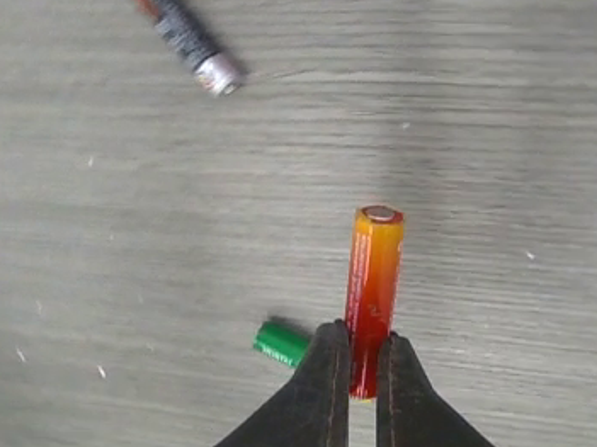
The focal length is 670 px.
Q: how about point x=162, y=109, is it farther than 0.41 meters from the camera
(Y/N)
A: N.
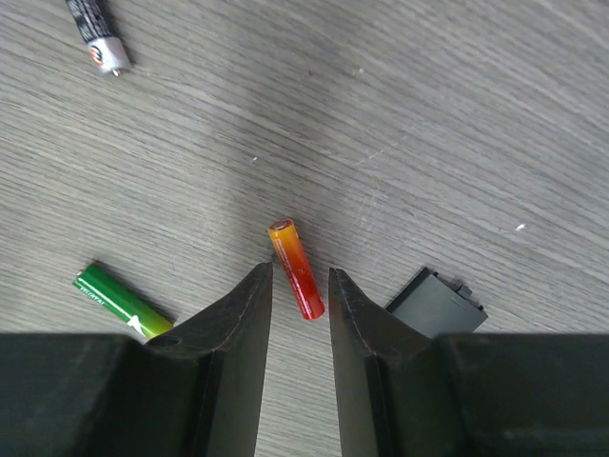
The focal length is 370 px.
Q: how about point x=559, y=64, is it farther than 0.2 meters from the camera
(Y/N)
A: N.
